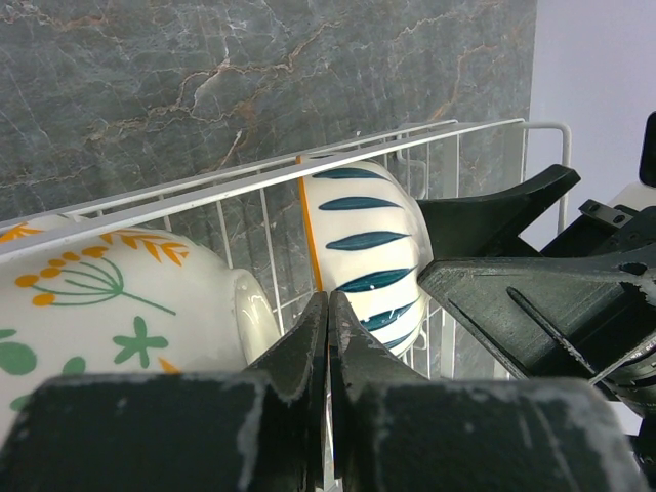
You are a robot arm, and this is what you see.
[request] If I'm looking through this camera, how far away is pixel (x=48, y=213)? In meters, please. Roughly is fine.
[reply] Depth: 0.18 meters.
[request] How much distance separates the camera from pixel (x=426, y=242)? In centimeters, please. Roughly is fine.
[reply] The camera is 17 centimeters from pixel (x=426, y=242).
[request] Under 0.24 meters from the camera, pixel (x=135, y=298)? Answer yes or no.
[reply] Yes
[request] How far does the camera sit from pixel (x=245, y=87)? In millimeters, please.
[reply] That's 243 millimeters.
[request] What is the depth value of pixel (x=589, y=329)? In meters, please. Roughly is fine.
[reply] Approximately 0.17 meters.
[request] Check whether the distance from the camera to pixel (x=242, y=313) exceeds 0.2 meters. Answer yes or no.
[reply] No
